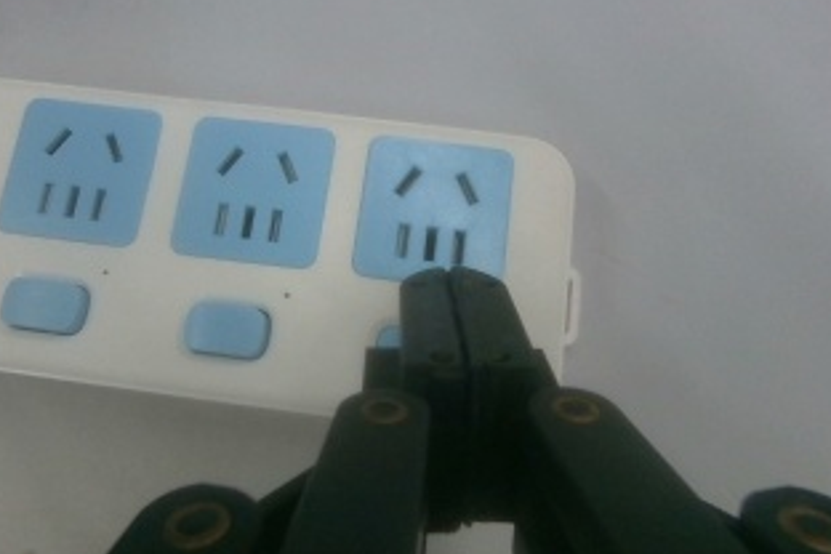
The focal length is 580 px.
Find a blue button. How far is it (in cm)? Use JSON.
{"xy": [46, 304], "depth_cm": 12.8}
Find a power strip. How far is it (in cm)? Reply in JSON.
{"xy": [158, 243], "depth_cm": 13.2}
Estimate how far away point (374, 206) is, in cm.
13.4
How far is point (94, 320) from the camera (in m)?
0.13
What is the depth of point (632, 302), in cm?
15.8
